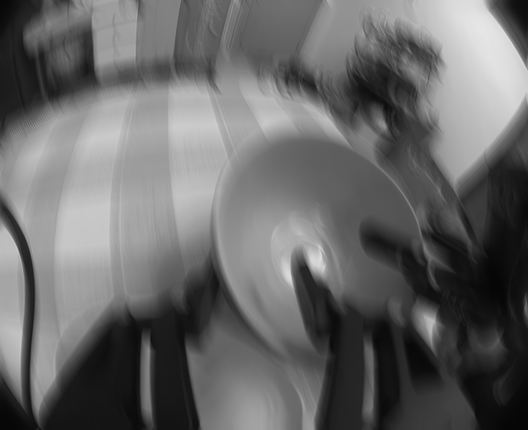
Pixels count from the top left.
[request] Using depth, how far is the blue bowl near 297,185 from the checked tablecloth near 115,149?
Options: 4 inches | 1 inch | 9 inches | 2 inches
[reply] 9 inches
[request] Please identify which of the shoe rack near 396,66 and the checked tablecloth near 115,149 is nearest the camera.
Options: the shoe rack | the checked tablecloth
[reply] the checked tablecloth
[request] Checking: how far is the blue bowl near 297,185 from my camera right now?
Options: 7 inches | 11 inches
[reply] 7 inches
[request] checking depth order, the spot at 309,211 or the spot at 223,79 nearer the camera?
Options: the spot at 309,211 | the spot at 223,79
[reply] the spot at 309,211
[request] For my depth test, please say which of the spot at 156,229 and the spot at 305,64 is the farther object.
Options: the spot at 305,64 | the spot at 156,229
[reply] the spot at 305,64
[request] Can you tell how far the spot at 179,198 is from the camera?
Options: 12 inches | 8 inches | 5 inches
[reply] 8 inches
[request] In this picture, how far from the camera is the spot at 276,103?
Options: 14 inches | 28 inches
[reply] 14 inches
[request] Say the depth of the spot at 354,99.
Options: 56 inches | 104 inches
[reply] 56 inches
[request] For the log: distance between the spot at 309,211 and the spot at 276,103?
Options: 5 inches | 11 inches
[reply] 11 inches
